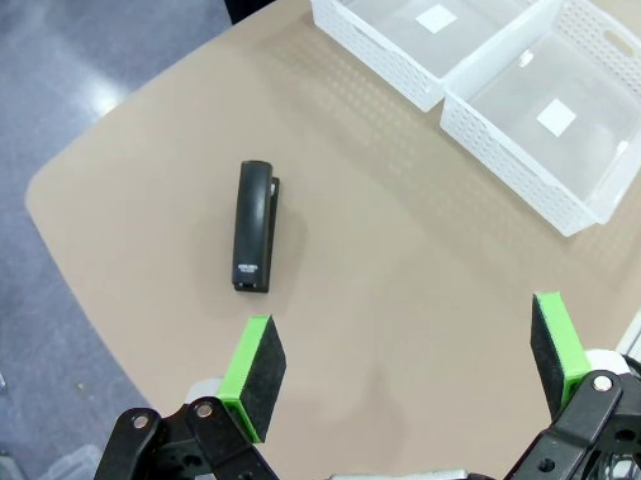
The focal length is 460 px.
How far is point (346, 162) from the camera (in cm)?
48.8
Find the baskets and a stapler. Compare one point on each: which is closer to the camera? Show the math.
Baskets: at (438, 3), depth ≈ 61.1 cm
Stapler: at (255, 226), depth ≈ 39.8 cm
Compare the depths: 39.8 < 61.1
Answer: stapler
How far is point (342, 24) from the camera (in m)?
0.51
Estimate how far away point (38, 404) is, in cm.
106.5
